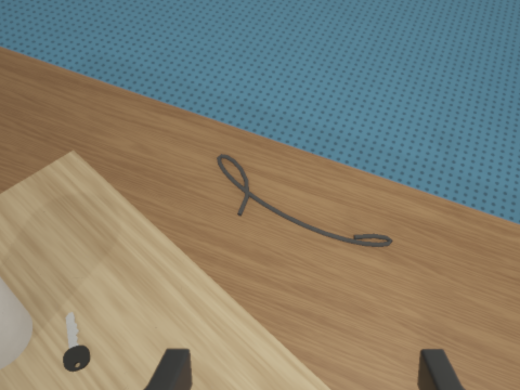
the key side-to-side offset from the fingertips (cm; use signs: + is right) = -17.6
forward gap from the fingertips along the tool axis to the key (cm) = 18.3
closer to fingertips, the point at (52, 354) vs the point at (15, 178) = point at (52, 354)
